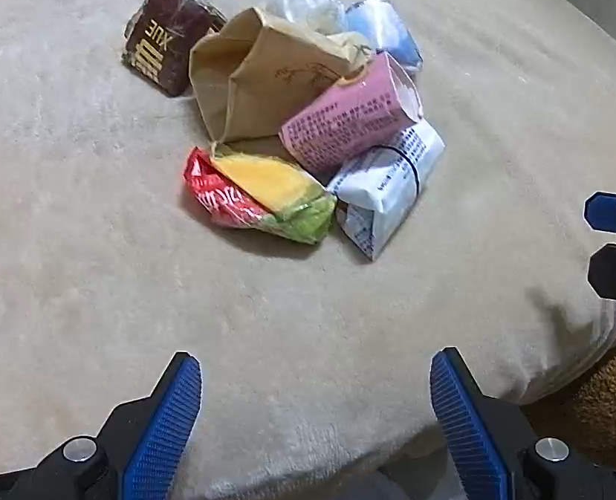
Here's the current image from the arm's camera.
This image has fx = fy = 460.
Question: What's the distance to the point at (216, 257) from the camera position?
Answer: 7.8 inches

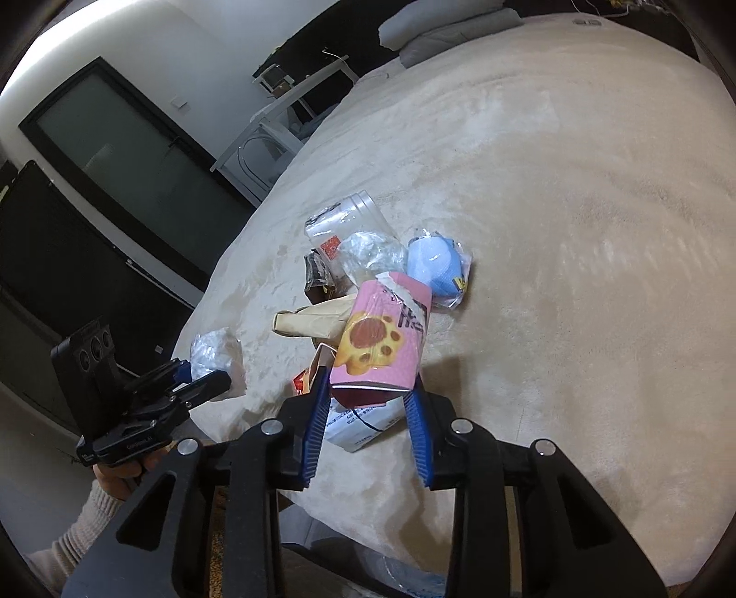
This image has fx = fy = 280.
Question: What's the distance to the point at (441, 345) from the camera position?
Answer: 7.8 inches

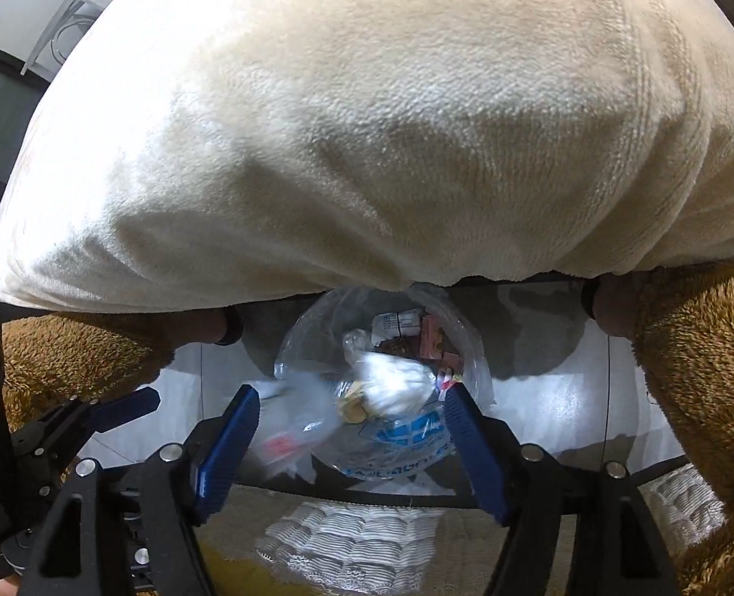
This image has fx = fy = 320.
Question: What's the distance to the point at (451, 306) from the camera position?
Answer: 13.3 inches

